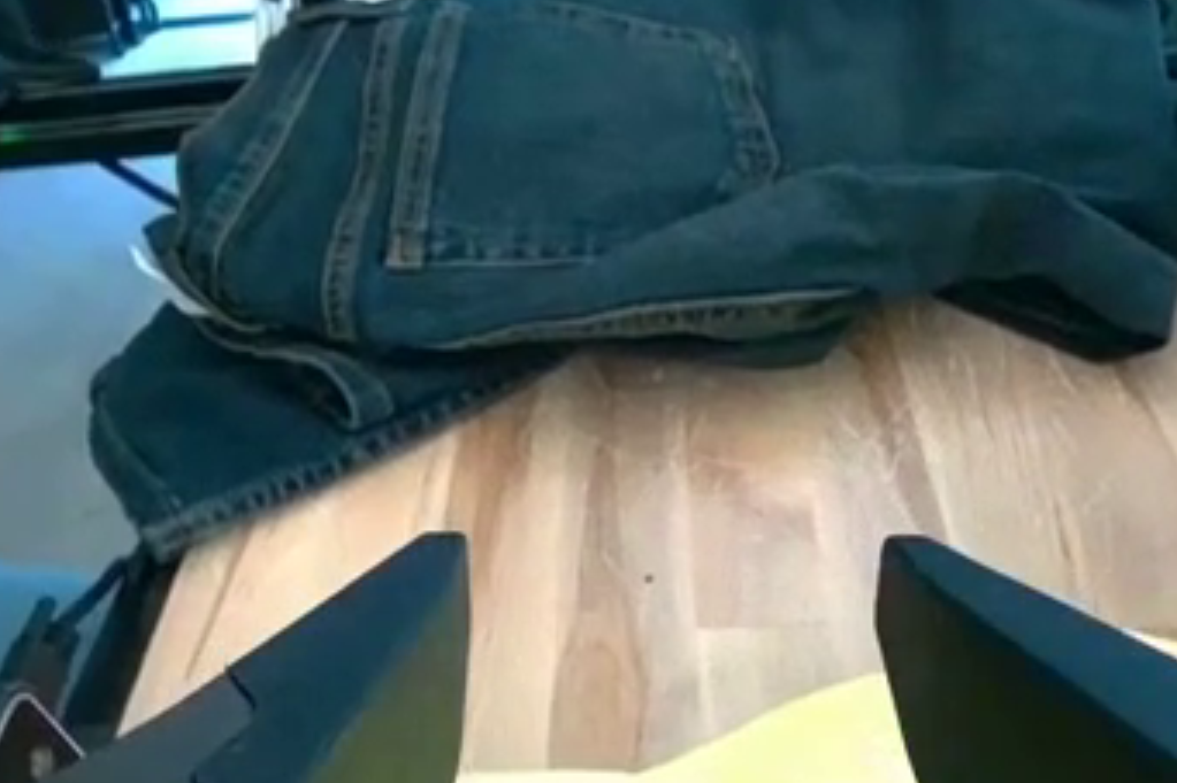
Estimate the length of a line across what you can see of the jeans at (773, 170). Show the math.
Actual size ≈ 42.3 cm
Endpoints: (184, 291), (1164, 90)
Size in the image = √((1164 - 184)² + (291 - 90)²) = 1000 px
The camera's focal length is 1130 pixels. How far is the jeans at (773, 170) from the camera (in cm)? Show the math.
Distance from the camera = focal length × actual size / size in the image = 1130 × 42.3 / 1000 = 47.8 cm
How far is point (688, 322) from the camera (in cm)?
42.9
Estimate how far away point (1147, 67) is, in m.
0.48
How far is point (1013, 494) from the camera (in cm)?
39.3
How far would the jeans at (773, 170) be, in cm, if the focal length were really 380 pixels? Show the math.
Distance from the camera = focal length × actual size / size in the image = 380 × 42.3 / 1000 = 16.1 cm
